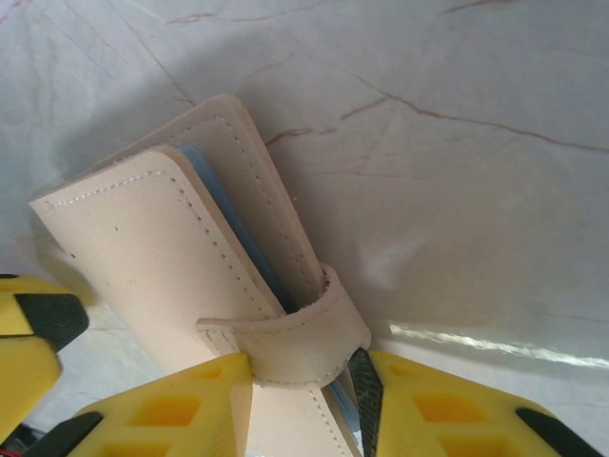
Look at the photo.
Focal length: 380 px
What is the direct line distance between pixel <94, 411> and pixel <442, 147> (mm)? 77mm
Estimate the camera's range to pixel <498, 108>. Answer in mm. 61mm
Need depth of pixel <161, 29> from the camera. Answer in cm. 7.7cm
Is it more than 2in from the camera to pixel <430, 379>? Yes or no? yes
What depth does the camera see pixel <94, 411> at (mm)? 64mm
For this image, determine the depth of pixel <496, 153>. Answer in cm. 6.5cm
